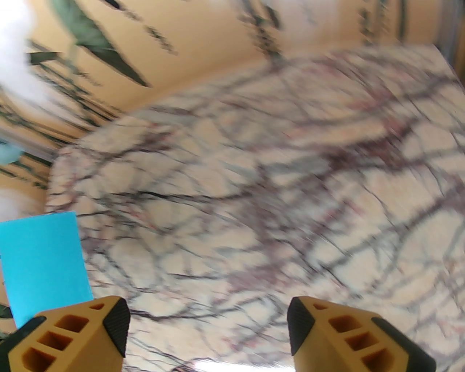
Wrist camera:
**What forward distance along the approach axis separates the fingertips from the paper near column 43, row 261? Answer in a sentence.**
Projected onto the approach axis, the distance from the fingertips to the paper near column 43, row 261 comes to 7.0 centimeters.

**Tell me which way, left or right, the TCP should go for the paper near column 43, row 261. Answer in a sentence.**
Horizontally, the paper near column 43, row 261 is offset from the gripper to the left.

